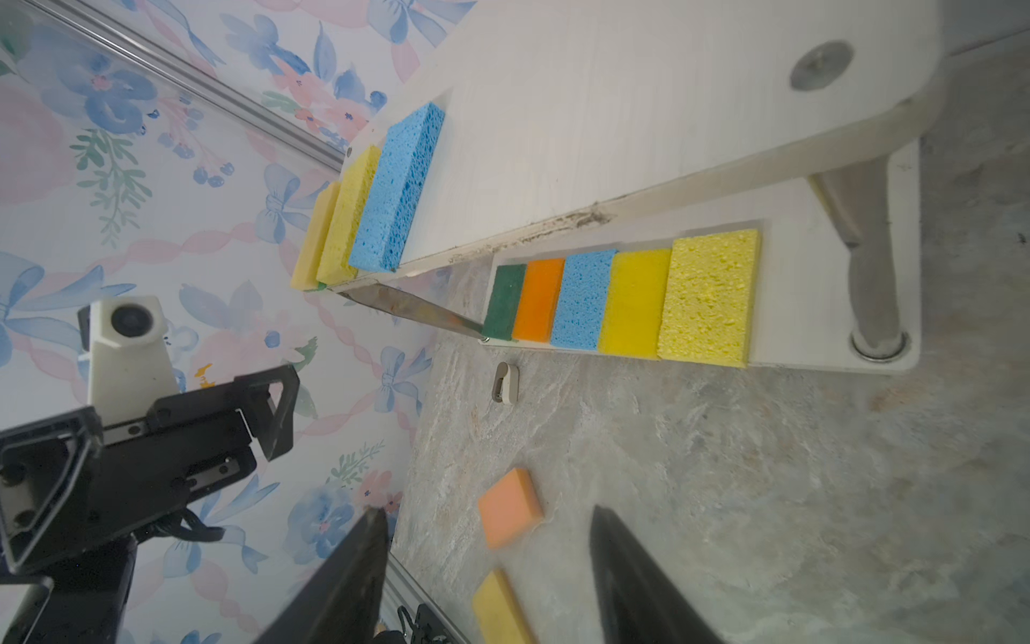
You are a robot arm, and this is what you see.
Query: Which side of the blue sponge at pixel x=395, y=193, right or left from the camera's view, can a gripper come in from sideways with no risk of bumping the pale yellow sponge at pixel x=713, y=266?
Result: left
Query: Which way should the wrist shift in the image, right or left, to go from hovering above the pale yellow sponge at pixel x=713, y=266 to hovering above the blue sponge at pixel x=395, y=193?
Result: left
